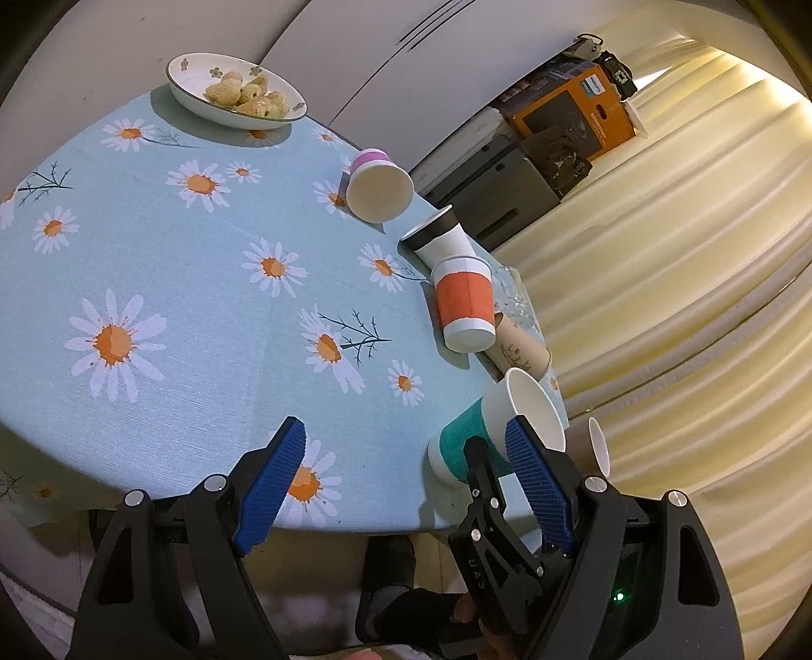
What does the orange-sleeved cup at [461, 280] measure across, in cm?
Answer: That'd be about 5.9 cm.
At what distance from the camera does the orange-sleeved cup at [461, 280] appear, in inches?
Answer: The camera is 12.9 in from the orange-sleeved cup at [461, 280].
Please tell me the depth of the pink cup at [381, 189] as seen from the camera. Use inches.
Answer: Its depth is about 12.4 in.
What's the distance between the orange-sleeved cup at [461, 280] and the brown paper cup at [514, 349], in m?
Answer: I get 0.109 m.
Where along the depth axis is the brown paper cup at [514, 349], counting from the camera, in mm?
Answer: That's 362 mm.
